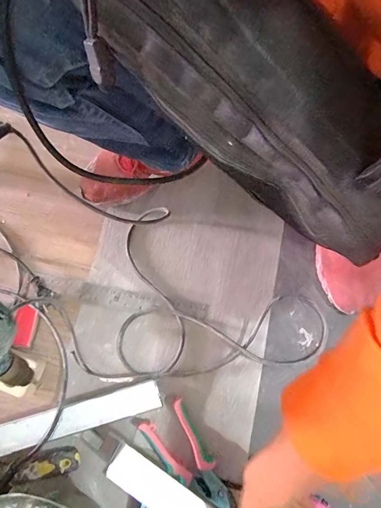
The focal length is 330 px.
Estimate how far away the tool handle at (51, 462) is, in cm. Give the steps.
Edge pixels: (14, 475), (81, 461)
True size ≈ 9.7 cm
Size in pixels = √((81 - 14)² + (475 - 461)²) = 68 px
Depth = focal length · true size / size in pixels = 330 · 9.7 / 68 = 47.1 cm
